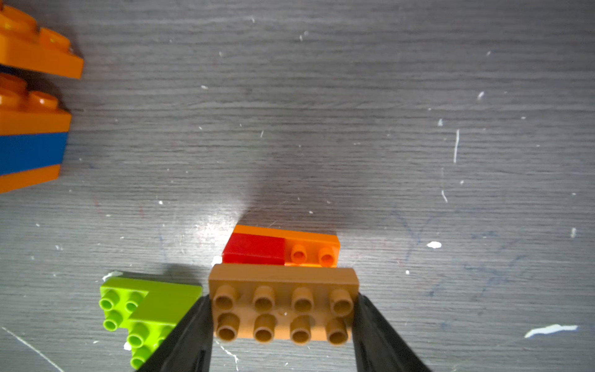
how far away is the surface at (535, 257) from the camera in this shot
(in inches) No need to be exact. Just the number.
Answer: 5
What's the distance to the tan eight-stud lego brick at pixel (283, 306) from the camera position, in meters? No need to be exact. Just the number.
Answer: 0.09
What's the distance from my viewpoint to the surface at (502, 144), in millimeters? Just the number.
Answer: 108
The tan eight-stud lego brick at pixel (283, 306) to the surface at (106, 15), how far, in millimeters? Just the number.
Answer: 148
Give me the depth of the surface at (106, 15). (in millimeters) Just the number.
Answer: 98
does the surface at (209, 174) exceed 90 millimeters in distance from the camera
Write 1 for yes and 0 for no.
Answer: 1
